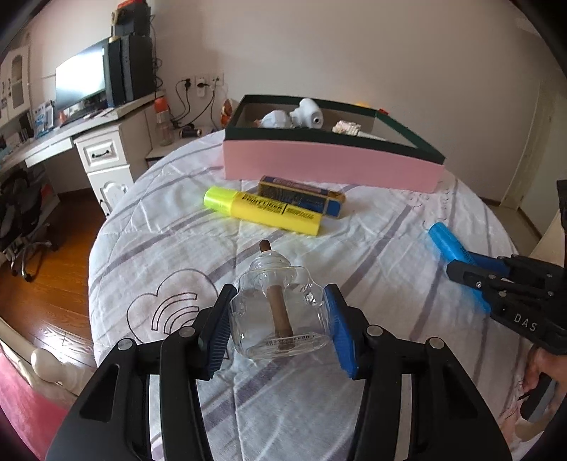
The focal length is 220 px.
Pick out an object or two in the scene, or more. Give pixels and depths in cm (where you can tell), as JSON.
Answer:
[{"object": "clear glass bottle", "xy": [279, 312]}, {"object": "yellow highlighter", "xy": [262, 209], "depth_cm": 17.2}, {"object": "blue-gold harmonica box", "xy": [301, 195], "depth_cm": 18.7}, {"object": "pink box", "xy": [329, 163], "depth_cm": 22.0}]

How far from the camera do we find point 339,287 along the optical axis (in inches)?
5.39

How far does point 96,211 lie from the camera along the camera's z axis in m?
1.202

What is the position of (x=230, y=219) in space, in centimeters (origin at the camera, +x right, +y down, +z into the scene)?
(-3.9, -1.2, 17.8)

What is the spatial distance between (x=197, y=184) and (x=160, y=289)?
123 mm

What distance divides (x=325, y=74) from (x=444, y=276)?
4.266 ft

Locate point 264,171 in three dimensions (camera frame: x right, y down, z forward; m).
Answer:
(-0.014, -0.065, 0.223)

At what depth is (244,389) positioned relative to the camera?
0.087 metres

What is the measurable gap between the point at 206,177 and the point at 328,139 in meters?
0.135

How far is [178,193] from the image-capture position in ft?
0.648

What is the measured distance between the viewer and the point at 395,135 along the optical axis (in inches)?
12.69

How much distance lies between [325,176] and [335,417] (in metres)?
0.218

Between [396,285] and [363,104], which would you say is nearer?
[396,285]

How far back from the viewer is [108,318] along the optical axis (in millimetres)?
103

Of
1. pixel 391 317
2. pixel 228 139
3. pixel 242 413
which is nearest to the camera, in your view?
pixel 242 413

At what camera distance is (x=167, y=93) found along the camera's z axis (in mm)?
978

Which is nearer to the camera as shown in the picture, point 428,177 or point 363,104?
point 428,177

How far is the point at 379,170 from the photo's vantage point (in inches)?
8.86
